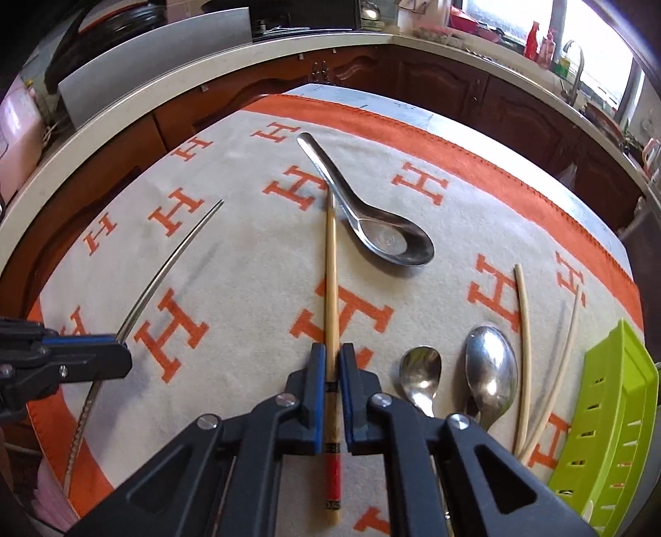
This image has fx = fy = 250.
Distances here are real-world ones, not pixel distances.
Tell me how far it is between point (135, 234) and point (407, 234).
Roughly 22.8 cm.

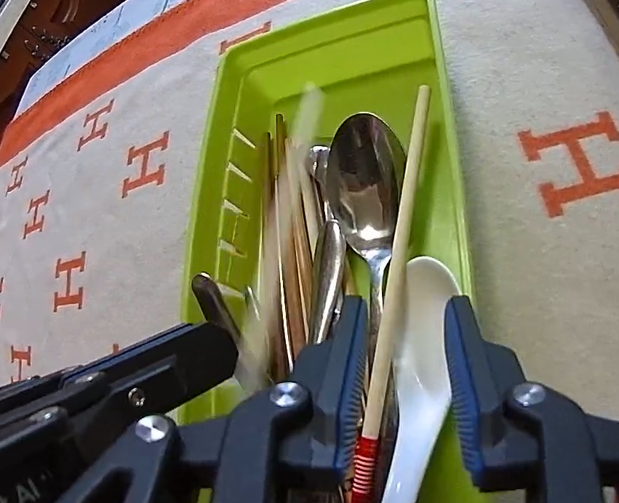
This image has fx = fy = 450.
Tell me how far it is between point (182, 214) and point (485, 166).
Roughly 17.9 cm.

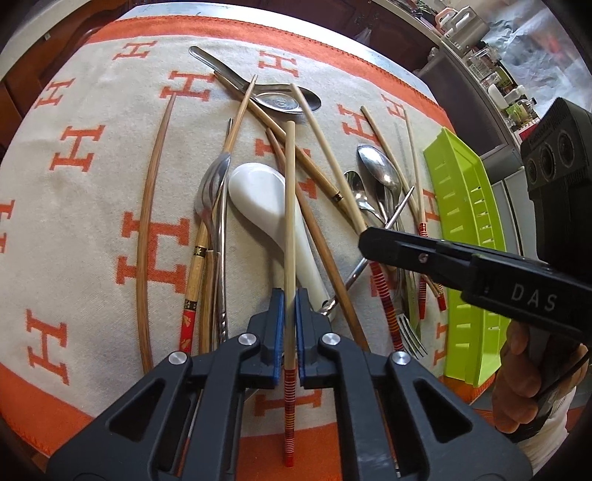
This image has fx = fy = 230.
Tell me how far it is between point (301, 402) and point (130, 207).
Roughly 16.8 cm.

